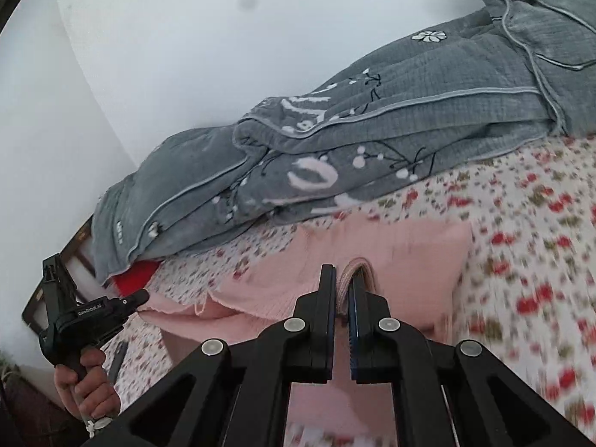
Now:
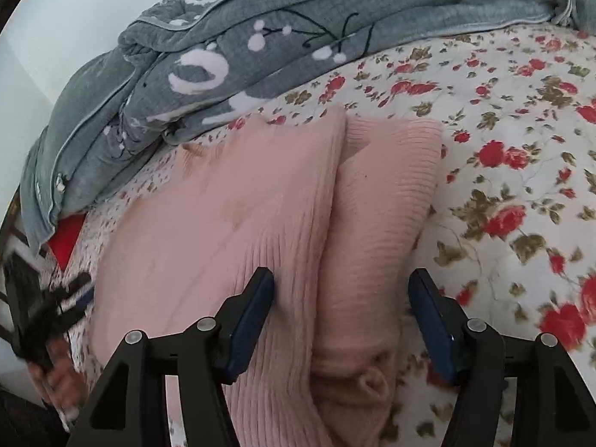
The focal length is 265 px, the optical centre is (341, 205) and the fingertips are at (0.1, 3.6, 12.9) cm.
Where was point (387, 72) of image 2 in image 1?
[443, 189]
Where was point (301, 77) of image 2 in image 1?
[388, 188]
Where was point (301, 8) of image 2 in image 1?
[390, 142]
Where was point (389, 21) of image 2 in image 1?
[444, 152]
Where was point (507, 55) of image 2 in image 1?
[514, 173]
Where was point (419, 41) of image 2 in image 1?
[462, 166]
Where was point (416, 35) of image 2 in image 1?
[460, 161]
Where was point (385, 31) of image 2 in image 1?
[442, 160]
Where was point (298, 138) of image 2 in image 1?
[393, 231]
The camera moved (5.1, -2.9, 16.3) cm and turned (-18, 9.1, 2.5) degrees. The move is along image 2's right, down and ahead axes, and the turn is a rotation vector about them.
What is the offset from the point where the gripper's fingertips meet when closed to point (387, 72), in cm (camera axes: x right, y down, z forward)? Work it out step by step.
In image 1: (443, 189)
Lens distortion: too large to triangulate
Depth by eye ≈ 23.0 cm
Right of the camera ≈ 4.4 cm
Down from the camera ≈ -12.9 cm
From the fingertips = (right, down, depth) − fingertips = (4.4, -12.9, 23.0) − (0.1, 3.6, 12.9) = (4.3, -16.5, 10.1) cm
Between the fingers? no
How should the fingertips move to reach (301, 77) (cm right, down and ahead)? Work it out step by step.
In image 1: (388, 188)
Lens distortion: too large to triangulate
Depth by eye ≈ 27.6 cm
Right of the camera ≈ -4.6 cm
Down from the camera ≈ -14.7 cm
From the fingertips = (right, down, depth) − fingertips = (-4.6, -14.7, 27.6) − (0.1, 3.6, 12.9) = (-4.7, -18.3, 14.7) cm
Between the fingers? no
